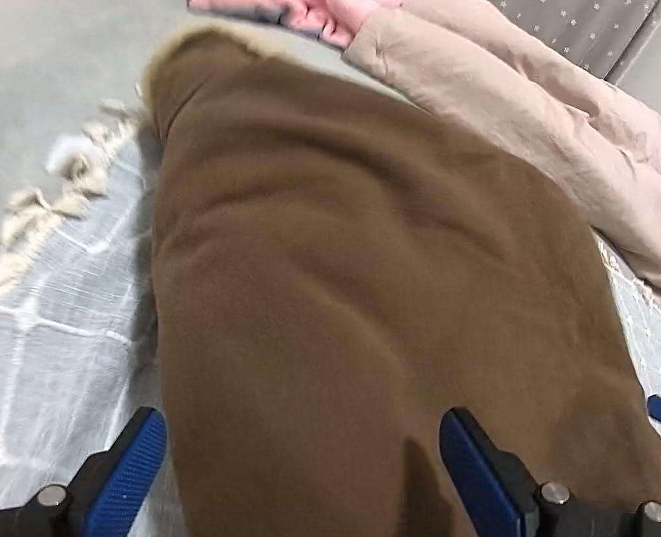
Input: From this vantage point, how far off is the point at 138,434? Give it in centimeters. Digits only.
Output: 8.9
Input: Would you say the point at 1,77 sits under 50 cm away from the camera? (yes/no)
Output: yes
Input: Less than 70 cm from the camera: is that where the point at 511,5 is? (yes/no)
Output: no
Input: Calculate the distance from the point at 138,434 to the point at 1,77. Give it in centimeters. Digits only.
Output: 37.3
Input: Quick one: depth of the point at 332,332? Give it in centimeters. Digits only.
Output: 13.1
Input: I'd like the distance from the camera to the point at 283,463. Give it in centimeters. Digits only.
Output: 10.3
